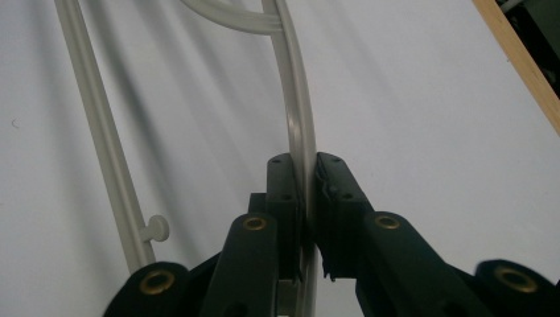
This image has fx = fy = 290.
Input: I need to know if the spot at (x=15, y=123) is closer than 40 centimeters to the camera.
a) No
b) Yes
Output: b
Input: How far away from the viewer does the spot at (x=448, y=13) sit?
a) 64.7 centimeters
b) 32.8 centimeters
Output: b
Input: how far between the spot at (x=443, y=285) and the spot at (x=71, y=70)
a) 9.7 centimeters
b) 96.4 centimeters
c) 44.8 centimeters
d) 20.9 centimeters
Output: d
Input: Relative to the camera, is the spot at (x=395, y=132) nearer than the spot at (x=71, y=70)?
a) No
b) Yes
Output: a
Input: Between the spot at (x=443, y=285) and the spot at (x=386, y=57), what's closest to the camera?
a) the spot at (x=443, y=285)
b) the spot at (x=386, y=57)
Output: a
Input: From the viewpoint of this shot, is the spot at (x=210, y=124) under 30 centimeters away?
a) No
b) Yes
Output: b
